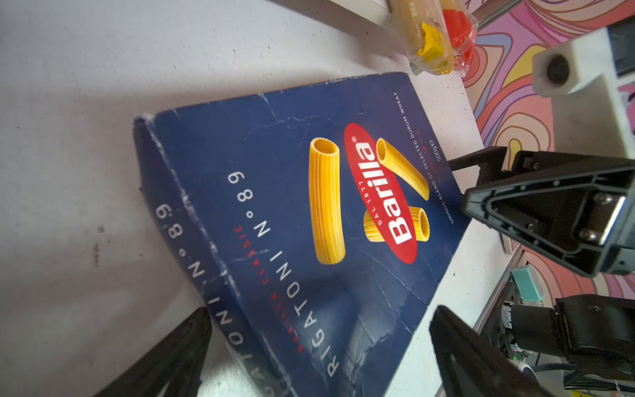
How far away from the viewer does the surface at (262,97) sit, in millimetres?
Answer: approx. 109 mm
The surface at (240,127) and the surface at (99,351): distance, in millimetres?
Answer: approx. 112 mm
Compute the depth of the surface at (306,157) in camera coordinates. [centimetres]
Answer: approx. 11.4 cm
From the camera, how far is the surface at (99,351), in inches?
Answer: approx. 3.9 in
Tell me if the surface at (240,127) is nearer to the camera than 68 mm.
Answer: no
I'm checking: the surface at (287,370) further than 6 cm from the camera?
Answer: yes
